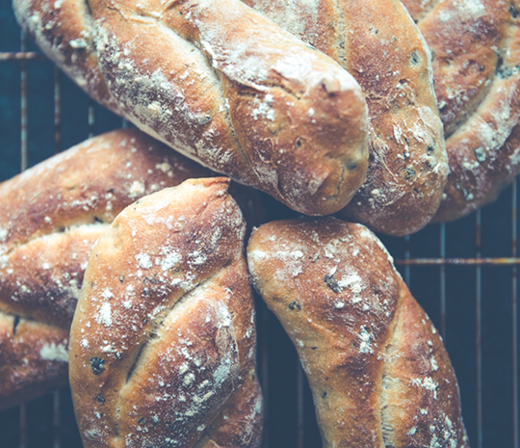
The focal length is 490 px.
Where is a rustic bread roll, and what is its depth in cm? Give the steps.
Position in the image: (357, 335)
Edge pixels: (280, 222), (438, 447)
Size in pixels = √((438 − 280)² + (447 − 222)²) = 275 px
True size ≈ 16.5 cm
Distance from the camera = focal length × true size ÷ size in pixels = 490 × 16.5 ÷ 275 = 29.4 cm
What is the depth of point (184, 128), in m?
0.28
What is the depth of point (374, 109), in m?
0.29
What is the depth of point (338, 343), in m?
0.29
